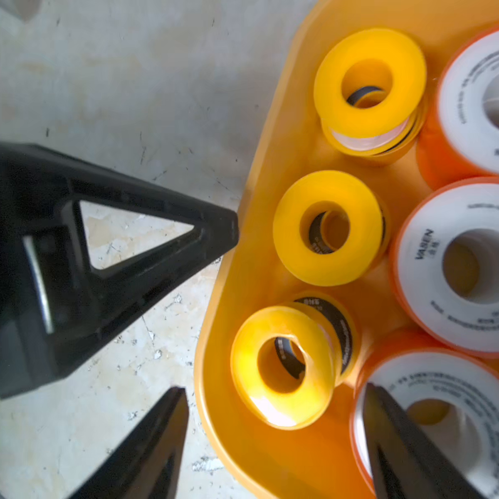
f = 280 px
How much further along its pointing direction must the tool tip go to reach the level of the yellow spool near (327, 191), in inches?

2.9 in.

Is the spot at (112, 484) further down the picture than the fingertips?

Yes.

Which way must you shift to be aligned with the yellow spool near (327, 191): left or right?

Right.

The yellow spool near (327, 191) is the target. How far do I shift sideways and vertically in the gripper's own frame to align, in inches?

1.2 in right, 1.8 in up.

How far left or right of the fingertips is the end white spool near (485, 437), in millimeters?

84 mm right.

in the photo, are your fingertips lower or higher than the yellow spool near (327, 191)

Lower.

